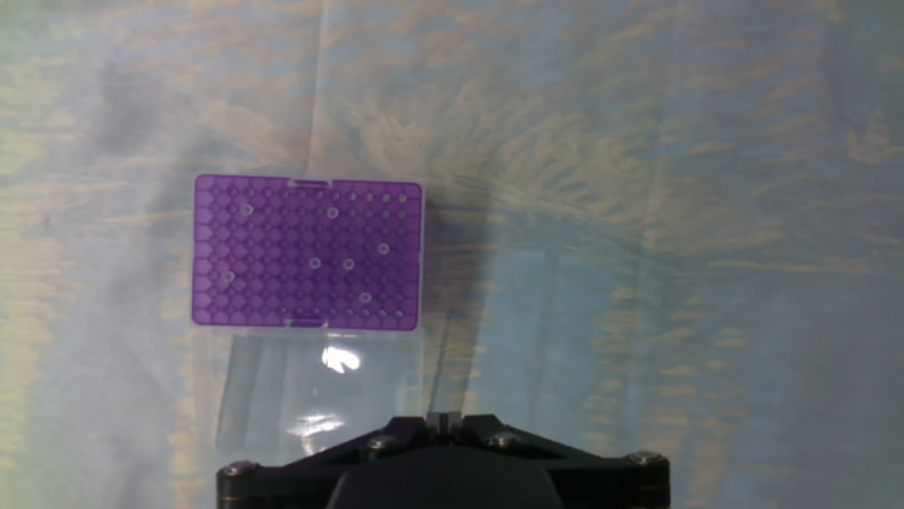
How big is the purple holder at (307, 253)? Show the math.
True size ~ 12.0 cm
Opposite edges: (194, 249), (421, 256)
Apparent size = sqrt((421 - 194)**2 + (256 - 249)**2) = 227 px
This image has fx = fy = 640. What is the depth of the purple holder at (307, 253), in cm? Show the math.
Depth = focal length * true size / apparent size = 640 * 12.0 / 227 = 33.8 cm
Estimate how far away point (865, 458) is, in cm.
39.4
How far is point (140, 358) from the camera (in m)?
0.39
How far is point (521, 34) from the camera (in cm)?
38.1
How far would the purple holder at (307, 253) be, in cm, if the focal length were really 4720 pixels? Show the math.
Depth = focal length * true size / apparent size = 4720 * 12.0 / 227 = 249.5 cm
